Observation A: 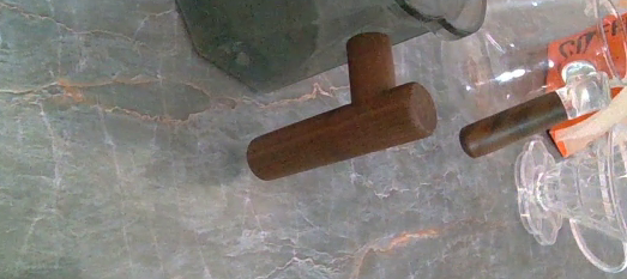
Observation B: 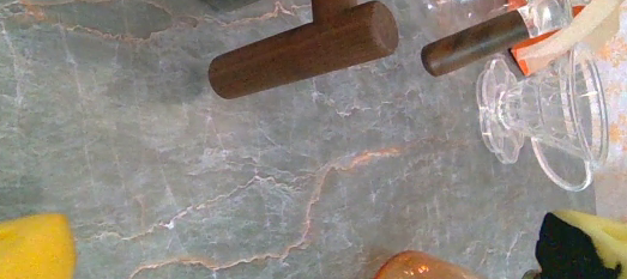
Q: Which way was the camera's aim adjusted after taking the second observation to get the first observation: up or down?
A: up
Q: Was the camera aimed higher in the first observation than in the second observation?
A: yes
